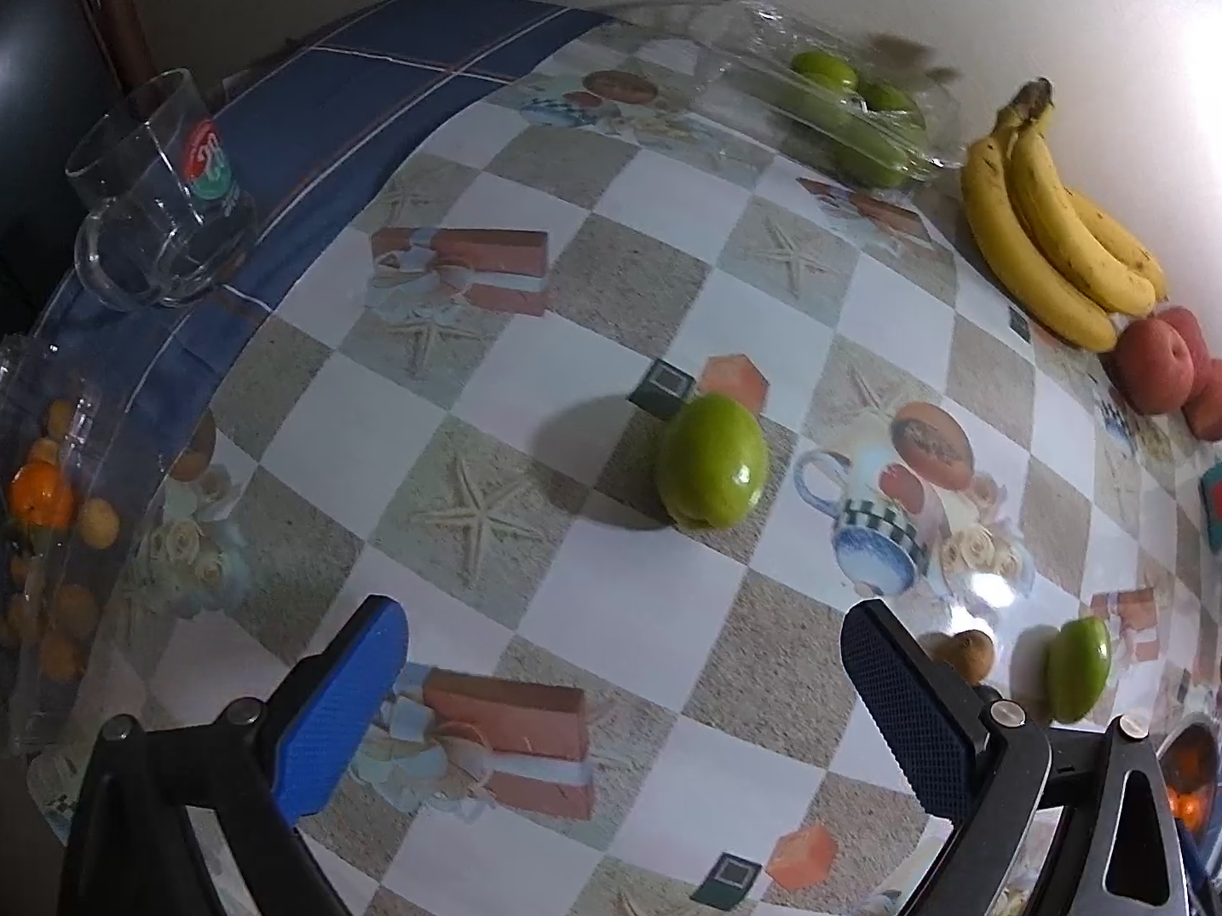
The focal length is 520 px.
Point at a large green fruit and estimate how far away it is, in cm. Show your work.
Location: (712, 448)
Edge pixels: (711, 394), (711, 527)
Apparent size = 527 - 394 = 133 px
Physical size ~ 4.7 cm
Depth = focal length * physical size / apparent size = 520 * 4.7 / 133 = 18.4 cm
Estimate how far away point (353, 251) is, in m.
0.231
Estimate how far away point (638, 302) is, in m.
0.232
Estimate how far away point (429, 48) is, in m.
0.314
